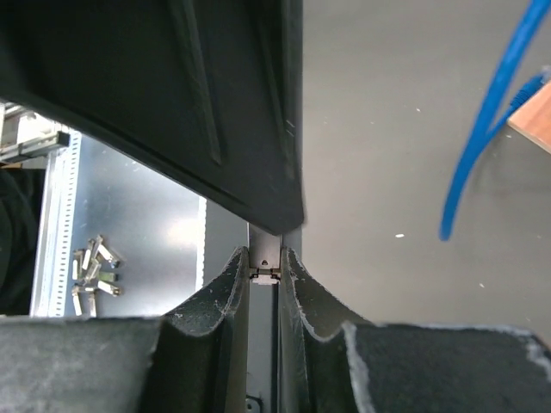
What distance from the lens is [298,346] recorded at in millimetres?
61

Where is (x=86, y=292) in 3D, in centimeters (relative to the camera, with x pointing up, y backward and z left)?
(-15.4, -62.3, 35.2)

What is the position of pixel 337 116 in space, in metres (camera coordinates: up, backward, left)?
(0.116, -0.421, -0.077)

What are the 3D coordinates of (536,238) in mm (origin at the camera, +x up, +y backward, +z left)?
(-27, -305, -239)

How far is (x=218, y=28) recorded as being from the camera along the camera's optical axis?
0.260 feet

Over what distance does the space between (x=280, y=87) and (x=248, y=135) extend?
0.053 feet

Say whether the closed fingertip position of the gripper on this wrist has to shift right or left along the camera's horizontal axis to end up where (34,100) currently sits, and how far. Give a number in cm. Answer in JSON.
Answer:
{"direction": "left", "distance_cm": 4.2}

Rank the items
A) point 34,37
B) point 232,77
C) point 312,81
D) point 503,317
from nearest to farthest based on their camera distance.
point 34,37
point 232,77
point 503,317
point 312,81

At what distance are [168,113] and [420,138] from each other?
34.4 cm

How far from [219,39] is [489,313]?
1.147 feet

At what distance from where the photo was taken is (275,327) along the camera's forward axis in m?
0.431

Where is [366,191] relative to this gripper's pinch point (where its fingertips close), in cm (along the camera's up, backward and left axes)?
(4.1, -24.3, -10.9)

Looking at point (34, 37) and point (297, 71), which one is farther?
point (297, 71)

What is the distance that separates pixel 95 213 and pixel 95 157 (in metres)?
0.117

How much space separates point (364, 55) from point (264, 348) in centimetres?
38.9

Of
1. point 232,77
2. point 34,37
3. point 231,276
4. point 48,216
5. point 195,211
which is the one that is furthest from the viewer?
point 48,216

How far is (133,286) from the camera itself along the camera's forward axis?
0.567m

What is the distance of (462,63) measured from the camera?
355 mm

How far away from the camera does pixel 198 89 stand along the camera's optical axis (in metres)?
0.084

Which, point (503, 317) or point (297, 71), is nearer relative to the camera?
point (297, 71)

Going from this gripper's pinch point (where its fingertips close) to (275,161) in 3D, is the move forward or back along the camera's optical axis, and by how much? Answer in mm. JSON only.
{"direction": "back", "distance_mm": 46}

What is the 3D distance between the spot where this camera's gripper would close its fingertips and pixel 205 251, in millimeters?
364

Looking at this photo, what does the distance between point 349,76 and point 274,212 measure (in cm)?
36.6

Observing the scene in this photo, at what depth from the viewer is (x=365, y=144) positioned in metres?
0.399

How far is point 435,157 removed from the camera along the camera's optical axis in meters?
0.358

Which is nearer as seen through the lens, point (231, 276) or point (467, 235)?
point (231, 276)

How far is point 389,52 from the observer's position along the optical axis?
1.303ft
